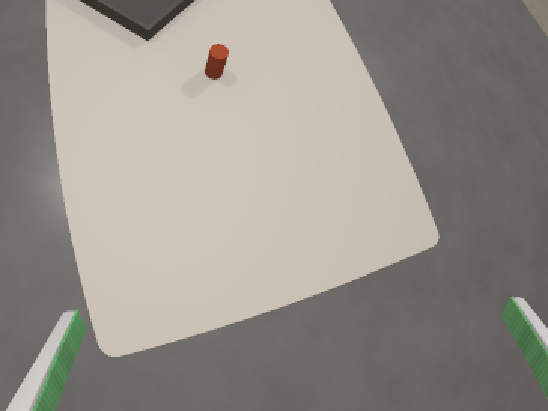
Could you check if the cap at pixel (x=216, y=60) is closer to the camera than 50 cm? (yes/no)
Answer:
yes
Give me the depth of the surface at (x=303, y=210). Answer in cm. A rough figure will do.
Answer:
I'd estimate 33 cm.
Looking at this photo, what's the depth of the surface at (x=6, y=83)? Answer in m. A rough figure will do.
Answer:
Its depth is about 0.28 m.
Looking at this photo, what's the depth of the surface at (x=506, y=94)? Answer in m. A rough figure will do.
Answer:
0.47 m from the camera.
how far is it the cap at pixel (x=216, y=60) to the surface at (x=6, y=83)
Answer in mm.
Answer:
That's roughly 191 mm.
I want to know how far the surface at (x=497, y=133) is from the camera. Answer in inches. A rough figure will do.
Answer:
Estimated at 17 in.
